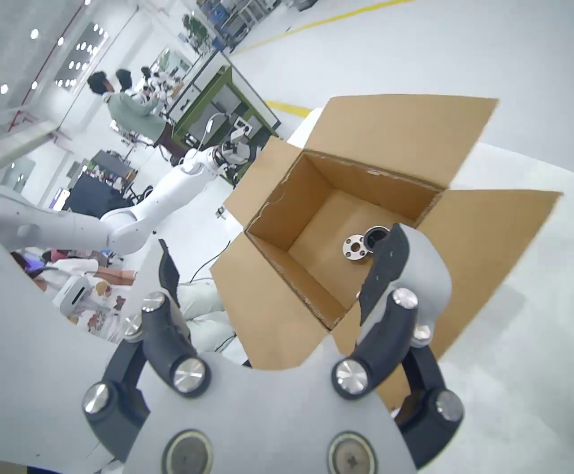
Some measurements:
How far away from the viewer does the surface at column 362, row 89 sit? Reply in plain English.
It's 65.1 in away.

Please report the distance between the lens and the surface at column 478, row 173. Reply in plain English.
It's 14.5 in away.

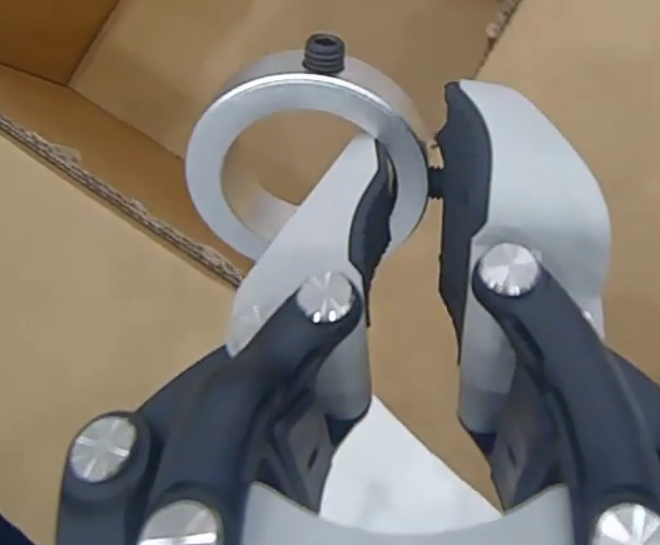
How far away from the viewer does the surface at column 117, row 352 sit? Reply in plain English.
It's 10.5 in away.

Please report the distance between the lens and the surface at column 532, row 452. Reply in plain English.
It's 3.0 in away.

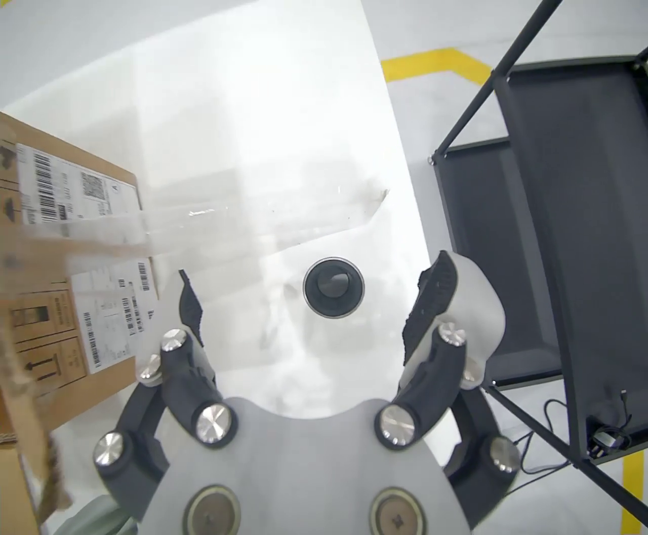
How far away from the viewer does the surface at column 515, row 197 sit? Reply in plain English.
It's 29.8 in away.

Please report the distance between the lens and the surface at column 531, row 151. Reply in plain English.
It's 17.4 in away.

